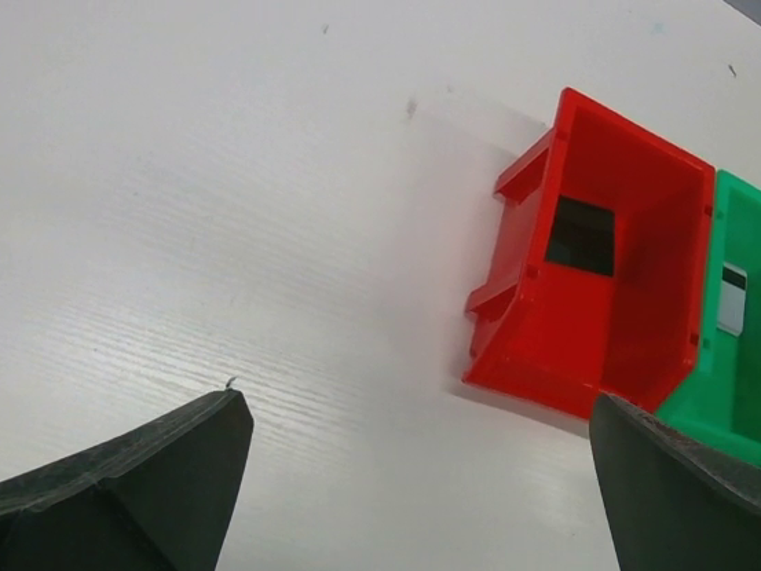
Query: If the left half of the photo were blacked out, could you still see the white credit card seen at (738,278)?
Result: Yes.
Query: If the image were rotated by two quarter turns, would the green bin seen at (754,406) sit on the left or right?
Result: Left.
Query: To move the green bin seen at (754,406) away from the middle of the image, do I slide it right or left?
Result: Right.
